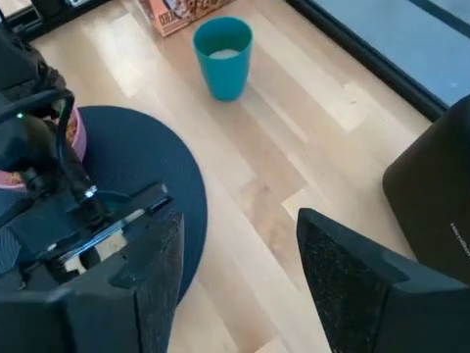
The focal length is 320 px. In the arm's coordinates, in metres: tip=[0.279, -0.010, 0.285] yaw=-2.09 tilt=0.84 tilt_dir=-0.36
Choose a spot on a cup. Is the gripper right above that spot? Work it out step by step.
Cup: pixel (223, 35)
Where the gripper would land: (260, 304)
Error right in the picture: about -0.025 m
Error up in the picture: about 0.351 m
Picture right, in the arm's axes = (cos(yaw), sin(yaw)) = (cos(-2.09), sin(-2.09)) = (-0.496, -0.868)
Picture up, in the arm's axes = (-sin(yaw), cos(yaw)) = (0.868, -0.496)
Move = error right * picture right + error up * picture up = -0.025 * (-0.496, -0.868) + 0.351 * (0.868, -0.496) = (0.317, -0.152) m
Goal = tip + move = (0.279, -0.010) + (0.317, -0.152) = (0.596, -0.162) m
Distance to move = sqrt(0.317^2 + (-0.152)^2) = 0.352 m
Lined up (within 0.02 m)? 0.352 >= 0.02, so no
